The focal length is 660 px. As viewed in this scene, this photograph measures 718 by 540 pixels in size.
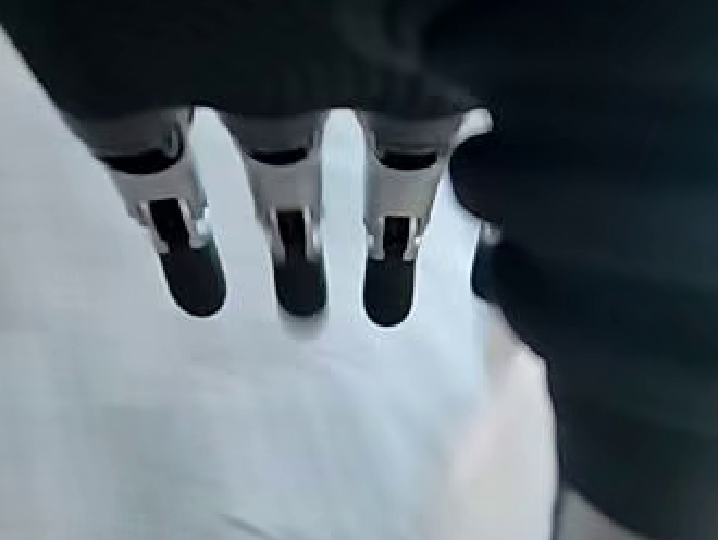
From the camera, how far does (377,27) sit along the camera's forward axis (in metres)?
0.070

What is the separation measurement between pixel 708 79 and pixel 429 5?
0.024 metres

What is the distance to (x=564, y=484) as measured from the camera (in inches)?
3.18

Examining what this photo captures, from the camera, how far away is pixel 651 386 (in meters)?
0.065

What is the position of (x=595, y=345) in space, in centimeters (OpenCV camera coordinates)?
(2.4, 0.8, 6.6)

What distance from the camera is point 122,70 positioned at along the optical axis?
0.271 feet

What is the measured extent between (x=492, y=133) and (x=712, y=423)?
0.118ft

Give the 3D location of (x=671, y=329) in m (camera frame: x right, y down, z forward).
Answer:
(0.029, 0.006, 0.063)

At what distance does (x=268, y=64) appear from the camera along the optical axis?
8.0 cm

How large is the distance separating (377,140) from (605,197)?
84 millimetres

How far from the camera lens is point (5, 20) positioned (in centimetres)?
7.8

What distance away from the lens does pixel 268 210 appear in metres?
0.168

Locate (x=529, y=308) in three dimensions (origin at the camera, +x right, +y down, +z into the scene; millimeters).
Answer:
(18, 4, 71)

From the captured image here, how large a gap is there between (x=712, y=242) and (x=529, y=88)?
0.067 feet

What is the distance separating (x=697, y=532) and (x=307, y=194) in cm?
11.6

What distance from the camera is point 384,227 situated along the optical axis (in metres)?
0.166

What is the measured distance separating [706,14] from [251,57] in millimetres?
47

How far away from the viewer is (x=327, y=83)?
0.082 metres
